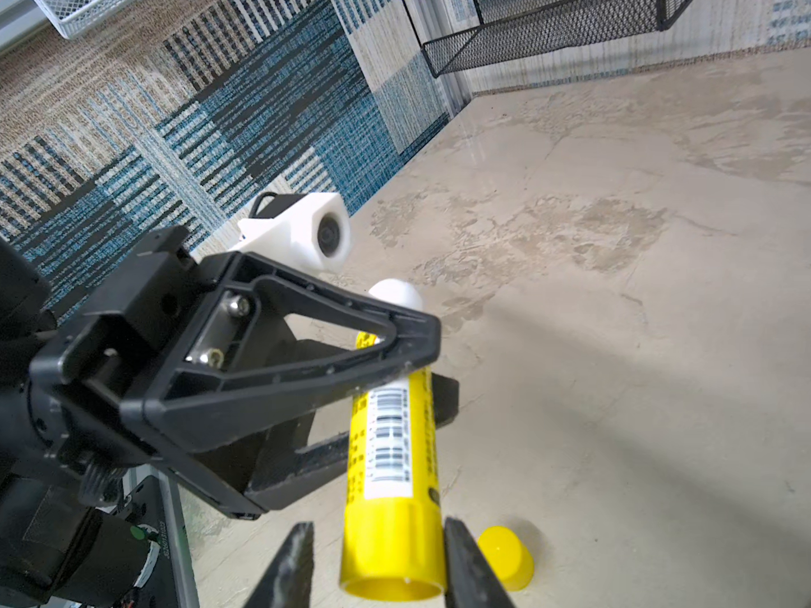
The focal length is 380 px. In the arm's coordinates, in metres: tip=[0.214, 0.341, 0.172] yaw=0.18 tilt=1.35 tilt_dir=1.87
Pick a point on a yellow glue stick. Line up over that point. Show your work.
Yellow glue stick: pixel (392, 531)
Going straight down, the gripper lands at: (373, 548)
Gap right in the picture ≈ 0.011 m
Gap up in the picture ≈ -0.002 m
Picture right, in the arm's axes = (cos(yaw), sin(yaw)) = (cos(0.18), sin(0.18)) = (0.984, 0.179)
Picture up, in the arm's axes = (-sin(yaw), cos(yaw)) = (-0.179, 0.984)
Move = gap right * picture right + gap up * picture up = 0.011 * (0.984, 0.179) + (-0.002) * (-0.179, 0.984) = (0.011, 0.000) m
New position = tip + move = (0.214, 0.341) + (0.011, 0.000) = (0.225, 0.341) m
Length of the move = sqrt(0.011^2 + 0.000^2) = 0.011 m
Lined up already (within 0.02 m)? 0.011 < 0.02, so yes
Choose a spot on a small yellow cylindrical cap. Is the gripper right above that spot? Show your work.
Small yellow cylindrical cap: pixel (505, 552)
Going straight down, the gripper lands at: (373, 548)
Gap right in the picture ≈ 0.007 m
Gap up in the picture ≈ 0.039 m
Picture right, in the arm's axes = (cos(yaw), sin(yaw)) = (cos(0.18), sin(0.18)) = (0.984, 0.179)
Picture up, in the arm's axes = (-sin(yaw), cos(yaw)) = (-0.179, 0.984)
Move = gap right * picture right + gap up * picture up = 0.007 * (0.984, 0.179) + 0.039 * (-0.179, 0.984) = (0.000, 0.040) m
New position = tip + move = (0.214, 0.341) + (0.000, 0.040) = (0.214, 0.381) m
Length of the move = sqrt(0.000^2 + 0.040^2) = 0.040 m
Lined up (within 0.02 m)? 0.040 >= 0.02, so no
